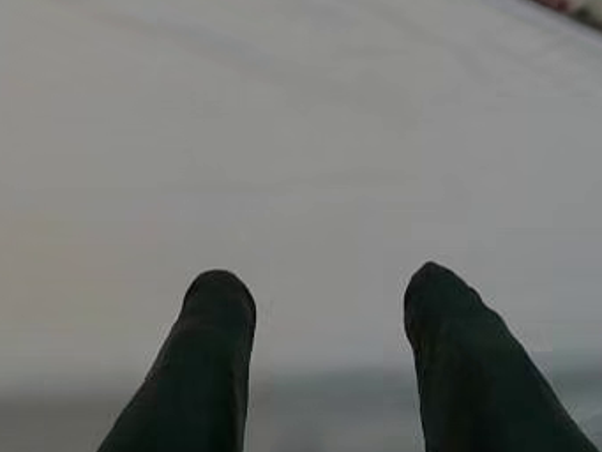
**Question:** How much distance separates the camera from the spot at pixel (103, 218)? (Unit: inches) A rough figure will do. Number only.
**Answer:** 9

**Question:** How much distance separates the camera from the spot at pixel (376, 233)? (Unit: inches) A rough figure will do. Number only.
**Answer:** 10

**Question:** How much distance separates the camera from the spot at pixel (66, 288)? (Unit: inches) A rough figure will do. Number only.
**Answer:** 9

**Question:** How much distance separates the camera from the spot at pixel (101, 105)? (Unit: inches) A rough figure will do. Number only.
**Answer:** 11

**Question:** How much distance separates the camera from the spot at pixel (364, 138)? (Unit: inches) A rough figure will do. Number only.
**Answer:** 11

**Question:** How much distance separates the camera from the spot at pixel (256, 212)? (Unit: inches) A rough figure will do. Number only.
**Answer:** 10

